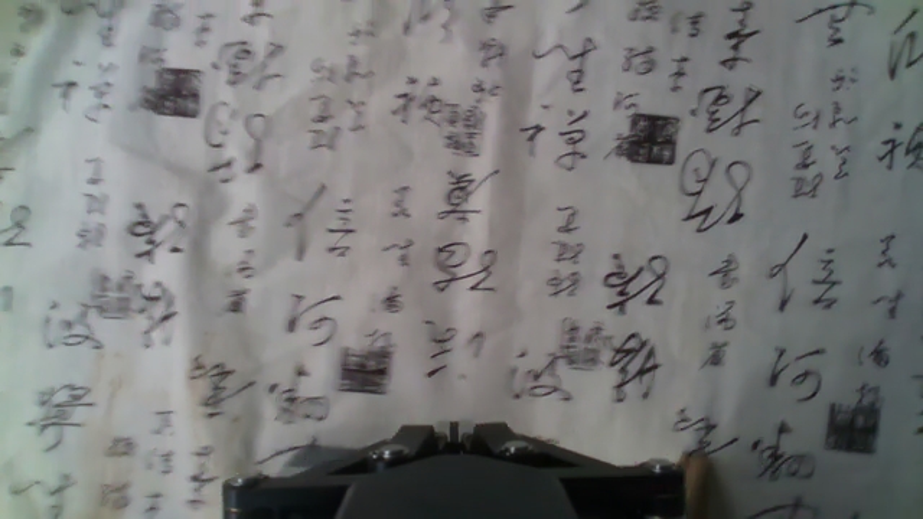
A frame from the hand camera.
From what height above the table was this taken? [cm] The camera is at 42.0 centimeters.
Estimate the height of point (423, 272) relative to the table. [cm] Its height is 0.0 centimeters.
